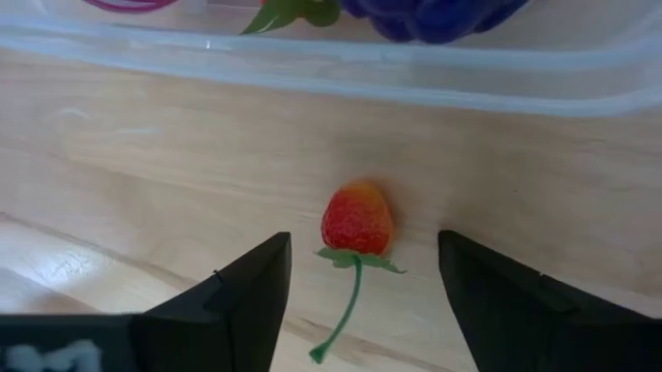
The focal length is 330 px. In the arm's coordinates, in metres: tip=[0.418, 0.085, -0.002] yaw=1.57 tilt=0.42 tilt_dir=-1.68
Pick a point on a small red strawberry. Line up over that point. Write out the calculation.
Small red strawberry: pixel (356, 219)
Spot straight below the gripper: (364, 245)
Error right in the picture: about -0.001 m
Error up in the picture: about 0.012 m
Picture right, in the arm's axes = (cos(yaw), sin(yaw)) = (cos(1.57), sin(1.57)) = (0.001, 1.000)
Picture up, in the arm's axes = (-sin(yaw), cos(yaw)) = (-1.000, 0.001)
Move = error right * picture right + error up * picture up = -0.001 * (0.001, 1.000) + 0.012 * (-1.000, 0.001) = (-0.012, -0.001) m
Goal = tip + move = (0.418, 0.085) + (-0.012, -0.001) = (0.406, 0.084) m
Distance to move = sqrt((-0.012)^2 + (-0.001)^2) = 0.012 m
Lined up before the move (within 0.02 m)? 0.012 < 0.02, so yes
